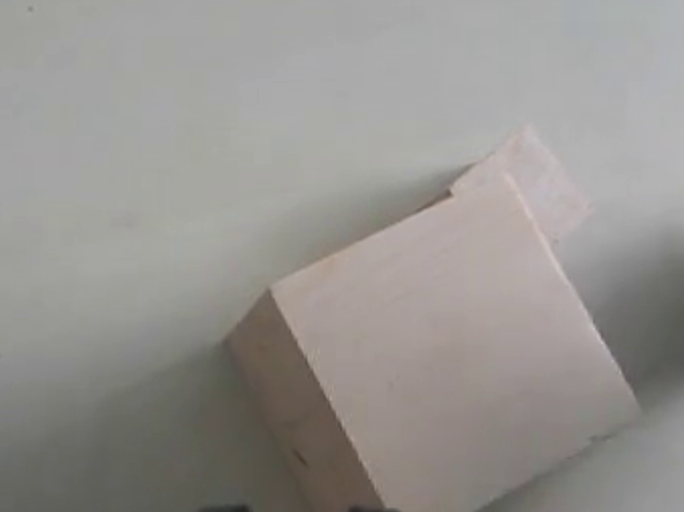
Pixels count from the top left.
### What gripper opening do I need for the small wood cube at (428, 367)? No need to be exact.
10 cm

